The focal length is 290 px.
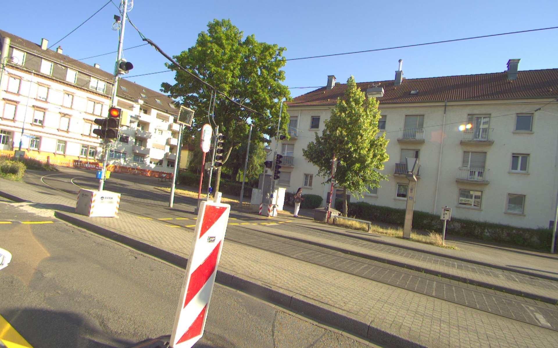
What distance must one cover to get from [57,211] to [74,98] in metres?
44.3

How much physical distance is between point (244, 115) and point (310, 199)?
30.8 ft

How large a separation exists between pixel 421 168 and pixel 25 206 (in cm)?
2480

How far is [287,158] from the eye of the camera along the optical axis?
29690mm

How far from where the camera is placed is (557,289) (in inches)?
303

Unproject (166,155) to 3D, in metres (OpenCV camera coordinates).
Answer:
(-21.80, -4.98, 55.14)

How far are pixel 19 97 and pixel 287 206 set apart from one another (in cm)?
3828

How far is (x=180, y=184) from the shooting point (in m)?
32.6

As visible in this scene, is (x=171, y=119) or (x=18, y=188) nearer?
(x=18, y=188)

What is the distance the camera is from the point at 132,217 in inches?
342

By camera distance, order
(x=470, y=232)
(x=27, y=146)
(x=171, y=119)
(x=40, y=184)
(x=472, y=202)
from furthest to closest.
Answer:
(x=171, y=119) > (x=27, y=146) > (x=472, y=202) > (x=470, y=232) > (x=40, y=184)

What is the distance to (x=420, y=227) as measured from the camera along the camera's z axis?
20.1m

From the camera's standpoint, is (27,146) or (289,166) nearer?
(289,166)

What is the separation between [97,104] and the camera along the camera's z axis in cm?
4470

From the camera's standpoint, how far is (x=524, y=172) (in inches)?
819

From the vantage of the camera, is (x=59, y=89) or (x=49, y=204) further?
(x=59, y=89)

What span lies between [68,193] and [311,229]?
35.6ft

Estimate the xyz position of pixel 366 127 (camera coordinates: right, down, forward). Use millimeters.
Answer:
(4120, -2506, 13787)

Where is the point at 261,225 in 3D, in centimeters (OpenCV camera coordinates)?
(-77, 174, 1181)

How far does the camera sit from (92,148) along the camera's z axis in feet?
148

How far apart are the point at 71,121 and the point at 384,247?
47.7m

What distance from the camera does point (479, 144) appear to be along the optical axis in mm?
21824

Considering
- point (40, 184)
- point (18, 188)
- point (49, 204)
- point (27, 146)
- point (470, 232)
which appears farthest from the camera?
point (27, 146)
